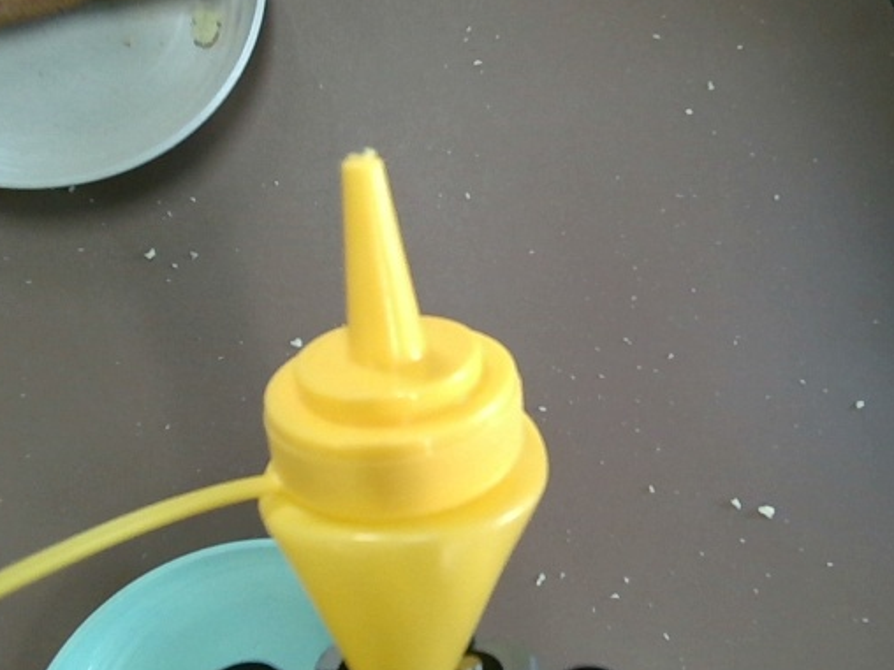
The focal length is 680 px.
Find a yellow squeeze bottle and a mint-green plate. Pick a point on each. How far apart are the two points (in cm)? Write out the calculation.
Yellow squeeze bottle: at (409, 466), depth ≈ 10.1 cm
Mint-green plate: at (219, 607), depth ≈ 29.7 cm
Offset across the image ≈ 13.9 cm
Depth offset = 29.7 - 10.1 = 19.6 cm
Straight-line distance = √(offset across the image² + depth offset²) = √(13.9² + 19.6²) = 24.0 cm
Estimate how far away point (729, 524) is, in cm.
34.6
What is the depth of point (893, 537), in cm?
36.1
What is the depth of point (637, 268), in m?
0.34
